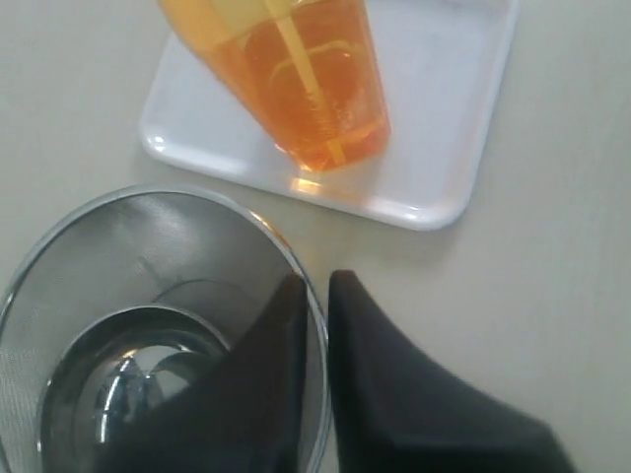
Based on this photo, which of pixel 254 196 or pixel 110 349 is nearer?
pixel 110 349

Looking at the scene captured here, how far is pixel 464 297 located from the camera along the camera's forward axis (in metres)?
0.312

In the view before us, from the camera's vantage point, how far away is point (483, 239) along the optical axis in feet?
1.042

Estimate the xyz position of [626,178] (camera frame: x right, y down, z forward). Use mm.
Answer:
(195, -22, 306)

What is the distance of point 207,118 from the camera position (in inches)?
15.51

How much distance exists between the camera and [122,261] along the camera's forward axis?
33.1cm

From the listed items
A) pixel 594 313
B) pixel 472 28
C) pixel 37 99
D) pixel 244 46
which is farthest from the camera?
pixel 37 99

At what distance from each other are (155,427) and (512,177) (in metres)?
0.304

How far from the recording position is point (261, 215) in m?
0.363

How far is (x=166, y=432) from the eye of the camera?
0.064 metres

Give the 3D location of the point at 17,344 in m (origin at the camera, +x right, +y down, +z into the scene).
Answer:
(-0.189, 0.083, 0.312)

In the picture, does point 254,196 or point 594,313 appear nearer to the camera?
point 594,313

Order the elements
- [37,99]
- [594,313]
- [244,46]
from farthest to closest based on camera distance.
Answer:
[37,99]
[594,313]
[244,46]

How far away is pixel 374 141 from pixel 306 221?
0.253ft

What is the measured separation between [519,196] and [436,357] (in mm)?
117

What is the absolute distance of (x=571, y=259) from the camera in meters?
0.303

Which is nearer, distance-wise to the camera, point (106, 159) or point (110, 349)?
point (110, 349)

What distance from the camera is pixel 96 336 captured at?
0.299 m

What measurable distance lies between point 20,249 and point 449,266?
13.55 inches

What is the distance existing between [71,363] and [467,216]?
0.267 meters

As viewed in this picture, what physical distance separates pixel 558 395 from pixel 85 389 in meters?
0.285

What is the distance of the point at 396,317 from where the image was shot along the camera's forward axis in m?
0.319

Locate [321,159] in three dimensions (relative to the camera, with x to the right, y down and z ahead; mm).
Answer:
(5, -36, 317)
